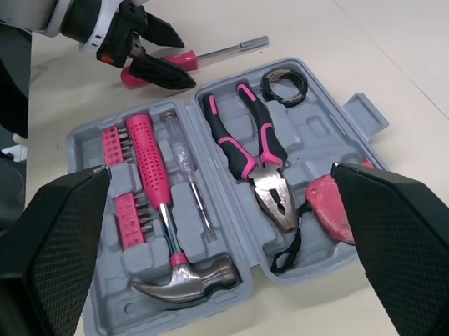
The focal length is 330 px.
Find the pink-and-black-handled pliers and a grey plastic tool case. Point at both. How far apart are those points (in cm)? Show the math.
Pink-and-black-handled pliers: pixel (270, 188), depth ≈ 25.2 cm
Grey plastic tool case: pixel (320, 133), depth ≈ 28.5 cm
Gap across the image ≈ 6.8 cm
Depth gap = 28.5 - 25.2 = 3.3 cm
Total distance = √(gap across the image² + depth gap²) = √(6.8² + 3.3²) = 7.6 cm
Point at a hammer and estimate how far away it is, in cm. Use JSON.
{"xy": [189, 284], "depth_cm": 22.3}
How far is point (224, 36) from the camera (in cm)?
40.1
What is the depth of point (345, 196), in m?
0.096
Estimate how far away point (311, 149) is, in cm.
27.5
